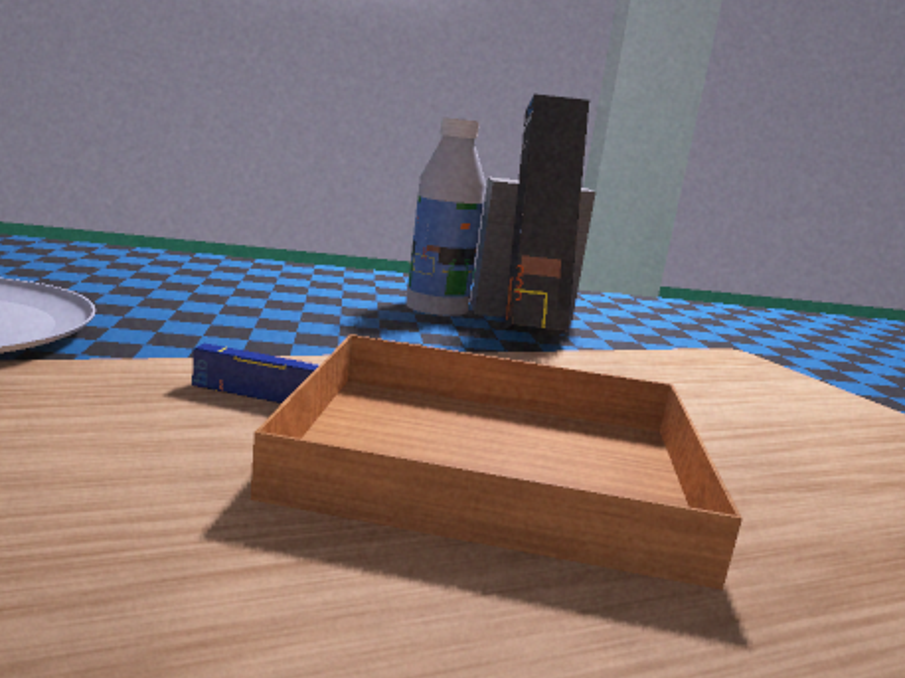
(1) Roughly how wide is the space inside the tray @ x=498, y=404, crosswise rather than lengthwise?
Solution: 15 cm.
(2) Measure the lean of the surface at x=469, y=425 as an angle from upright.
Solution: 90 deg.
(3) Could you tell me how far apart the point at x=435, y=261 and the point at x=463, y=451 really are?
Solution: 28 cm.
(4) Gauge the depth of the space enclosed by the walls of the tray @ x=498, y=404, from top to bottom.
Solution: 3 cm.
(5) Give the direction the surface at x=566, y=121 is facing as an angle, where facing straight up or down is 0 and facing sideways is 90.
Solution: 68 deg.
